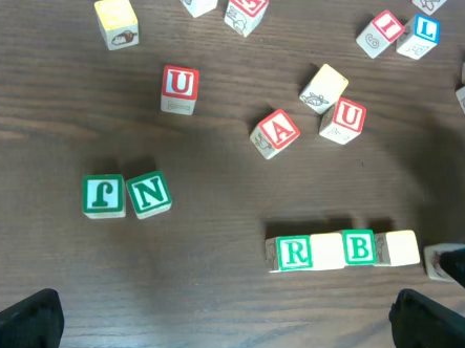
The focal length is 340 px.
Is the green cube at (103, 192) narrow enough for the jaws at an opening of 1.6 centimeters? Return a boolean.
false
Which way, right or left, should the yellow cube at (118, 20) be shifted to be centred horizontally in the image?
right
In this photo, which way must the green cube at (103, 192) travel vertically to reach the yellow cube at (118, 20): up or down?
up
